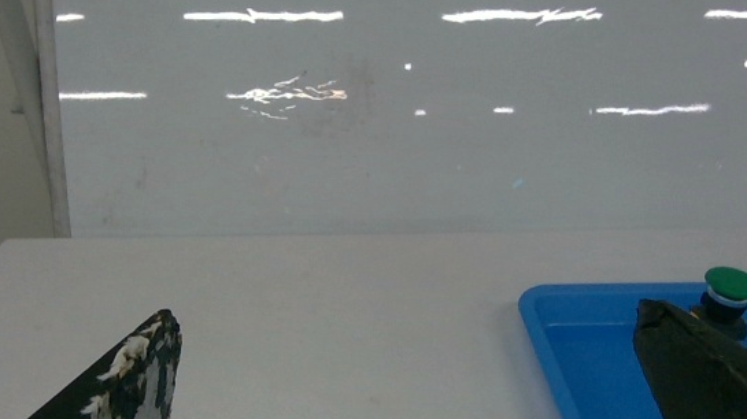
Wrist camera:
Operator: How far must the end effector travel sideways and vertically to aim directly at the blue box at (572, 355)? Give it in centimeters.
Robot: Adjust 16.9 centimetres right and 27.1 centimetres down.
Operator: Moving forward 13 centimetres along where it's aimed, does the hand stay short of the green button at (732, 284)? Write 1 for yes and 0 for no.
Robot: 1
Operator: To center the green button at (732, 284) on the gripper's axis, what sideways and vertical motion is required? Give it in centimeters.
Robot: It's 27.5 centimetres right and 19.3 centimetres down in the gripper's frame.
